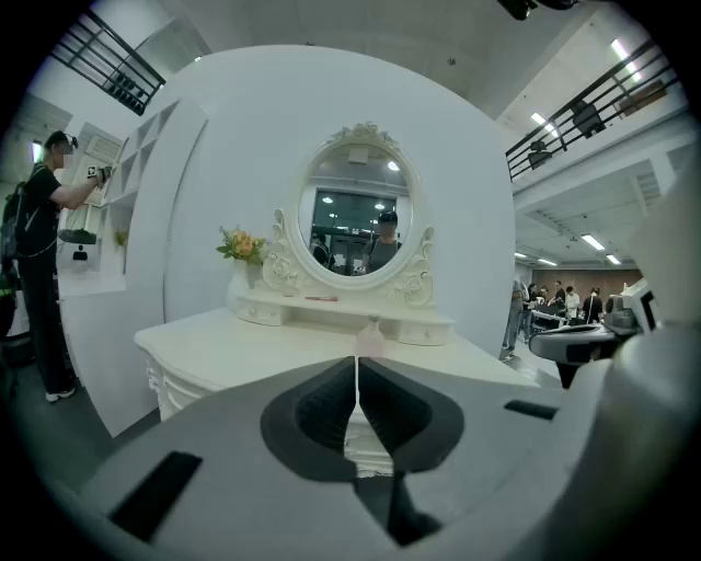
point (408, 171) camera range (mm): 575
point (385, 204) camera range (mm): 632
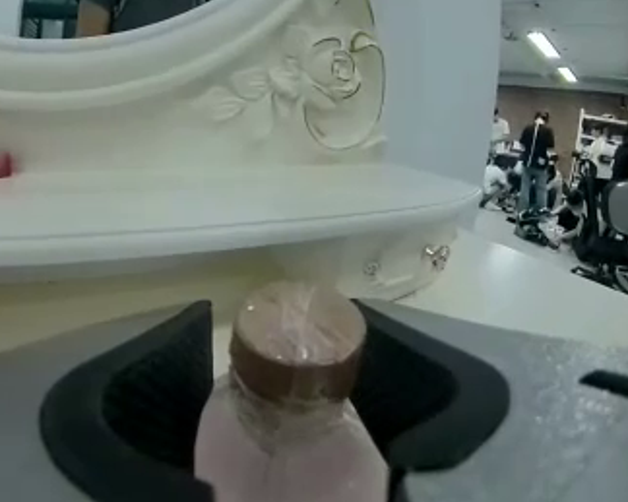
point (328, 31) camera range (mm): 229
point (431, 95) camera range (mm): 425
